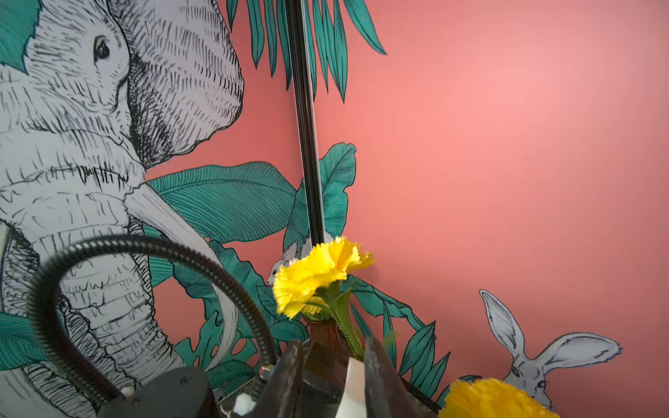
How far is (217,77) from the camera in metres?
0.516

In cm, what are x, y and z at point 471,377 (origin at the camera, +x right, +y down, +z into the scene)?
(28.4, 30.6, 47.2)

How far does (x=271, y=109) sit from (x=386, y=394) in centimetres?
64.4

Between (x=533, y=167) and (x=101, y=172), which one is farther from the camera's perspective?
(x=101, y=172)

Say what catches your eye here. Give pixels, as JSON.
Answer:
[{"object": "green stem", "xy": [347, 326]}, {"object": "frilly yellow carnation", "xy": [321, 276]}]

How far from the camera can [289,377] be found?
0.071 metres

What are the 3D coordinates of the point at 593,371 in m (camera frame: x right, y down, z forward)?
(0.375, 0.209, 0.333)

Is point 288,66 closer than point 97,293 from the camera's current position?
No

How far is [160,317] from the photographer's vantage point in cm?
50.9

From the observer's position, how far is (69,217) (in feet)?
1.314

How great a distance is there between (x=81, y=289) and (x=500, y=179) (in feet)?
2.441

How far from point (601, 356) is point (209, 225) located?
0.715 meters

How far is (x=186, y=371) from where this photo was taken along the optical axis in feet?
0.547

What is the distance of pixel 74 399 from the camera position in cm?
43.7

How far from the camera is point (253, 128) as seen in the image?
0.585 meters

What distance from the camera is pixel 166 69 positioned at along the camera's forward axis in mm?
454

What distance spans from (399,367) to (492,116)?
0.578 meters

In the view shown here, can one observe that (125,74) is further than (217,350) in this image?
No
